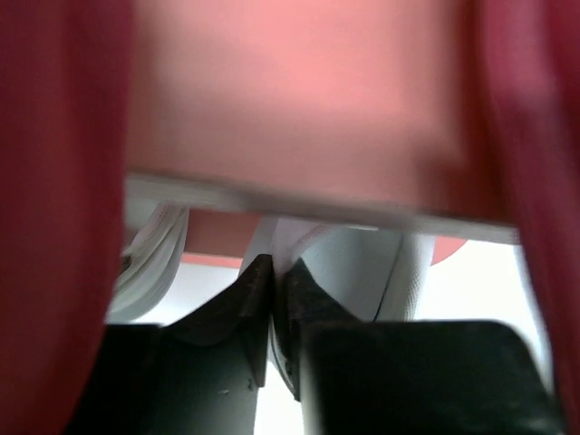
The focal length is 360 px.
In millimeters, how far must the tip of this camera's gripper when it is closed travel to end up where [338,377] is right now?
118

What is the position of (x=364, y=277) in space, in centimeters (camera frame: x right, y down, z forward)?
(3.1, 2.3, 15.0)

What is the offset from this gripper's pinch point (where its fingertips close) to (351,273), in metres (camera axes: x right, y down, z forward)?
(0.031, 0.005, 0.002)

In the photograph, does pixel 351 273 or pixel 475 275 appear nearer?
pixel 351 273

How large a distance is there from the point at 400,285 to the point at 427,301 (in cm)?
34.8

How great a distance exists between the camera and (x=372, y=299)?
0.148m

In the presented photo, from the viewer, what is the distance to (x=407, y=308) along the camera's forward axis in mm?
139

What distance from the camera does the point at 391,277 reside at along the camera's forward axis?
145 mm

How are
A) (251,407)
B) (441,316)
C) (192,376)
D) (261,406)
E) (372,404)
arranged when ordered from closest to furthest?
1. (372,404)
2. (192,376)
3. (251,407)
4. (261,406)
5. (441,316)

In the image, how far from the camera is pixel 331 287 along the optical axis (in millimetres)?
151

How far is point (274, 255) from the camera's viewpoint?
0.126m

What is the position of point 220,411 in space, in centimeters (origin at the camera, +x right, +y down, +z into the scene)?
(-1.4, 3.6, 6.7)

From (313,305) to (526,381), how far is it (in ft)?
0.202

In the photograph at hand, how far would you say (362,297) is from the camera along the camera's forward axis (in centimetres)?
15.0

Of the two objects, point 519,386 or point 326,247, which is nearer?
point 519,386

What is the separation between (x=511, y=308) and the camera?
49.7cm

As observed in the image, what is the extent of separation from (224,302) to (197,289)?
29.8 cm

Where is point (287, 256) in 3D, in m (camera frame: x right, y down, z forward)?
(-0.002, 0.012, 0.125)

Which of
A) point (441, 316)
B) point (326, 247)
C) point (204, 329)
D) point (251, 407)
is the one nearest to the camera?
point (204, 329)

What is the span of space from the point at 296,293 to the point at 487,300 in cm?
47.9

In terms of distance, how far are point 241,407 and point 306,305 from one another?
28mm

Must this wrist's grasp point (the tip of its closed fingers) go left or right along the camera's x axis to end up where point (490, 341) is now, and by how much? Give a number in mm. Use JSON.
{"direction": "right", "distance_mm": 24}

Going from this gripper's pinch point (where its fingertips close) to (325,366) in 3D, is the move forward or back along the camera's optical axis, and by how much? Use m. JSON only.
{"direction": "back", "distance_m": 0.115}

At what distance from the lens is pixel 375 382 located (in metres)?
0.031

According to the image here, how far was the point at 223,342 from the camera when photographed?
63 millimetres

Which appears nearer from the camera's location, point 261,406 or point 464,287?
point 261,406
